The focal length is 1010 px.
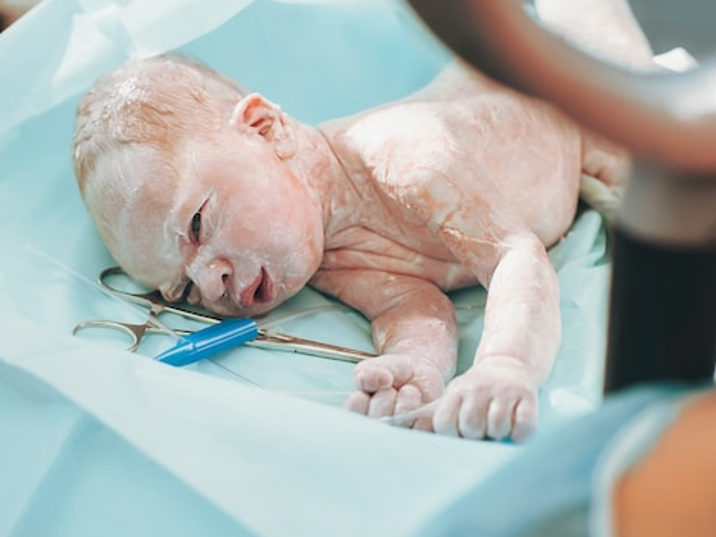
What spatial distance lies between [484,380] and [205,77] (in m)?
0.45

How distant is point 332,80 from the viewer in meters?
1.19

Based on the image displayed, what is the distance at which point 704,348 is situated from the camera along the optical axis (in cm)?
34

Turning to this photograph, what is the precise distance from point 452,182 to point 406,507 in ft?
1.46

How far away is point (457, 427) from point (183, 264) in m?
0.32

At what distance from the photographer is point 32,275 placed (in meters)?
0.87

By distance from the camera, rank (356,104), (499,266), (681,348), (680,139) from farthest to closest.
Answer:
(356,104)
(499,266)
(681,348)
(680,139)

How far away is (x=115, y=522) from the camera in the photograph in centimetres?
52

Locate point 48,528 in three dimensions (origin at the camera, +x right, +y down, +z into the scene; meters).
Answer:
(-0.16, 0.14, 0.53)

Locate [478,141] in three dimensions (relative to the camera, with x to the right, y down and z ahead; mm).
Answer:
(111, -117, 941)

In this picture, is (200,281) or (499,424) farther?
(200,281)

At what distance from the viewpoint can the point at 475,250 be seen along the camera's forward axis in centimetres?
83

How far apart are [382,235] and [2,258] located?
345 millimetres

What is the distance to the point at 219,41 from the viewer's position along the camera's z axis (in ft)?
3.75

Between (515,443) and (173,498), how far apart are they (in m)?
0.21

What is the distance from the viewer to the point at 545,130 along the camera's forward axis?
3.22 feet

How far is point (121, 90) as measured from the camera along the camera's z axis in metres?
0.90

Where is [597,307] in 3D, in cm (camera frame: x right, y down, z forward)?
(19, 3, 82)

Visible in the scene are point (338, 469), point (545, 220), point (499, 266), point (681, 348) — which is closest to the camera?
point (681, 348)

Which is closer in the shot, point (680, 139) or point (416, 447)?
point (680, 139)

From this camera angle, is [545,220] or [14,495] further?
[545,220]

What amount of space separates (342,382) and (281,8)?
551 mm

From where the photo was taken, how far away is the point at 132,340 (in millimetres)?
827
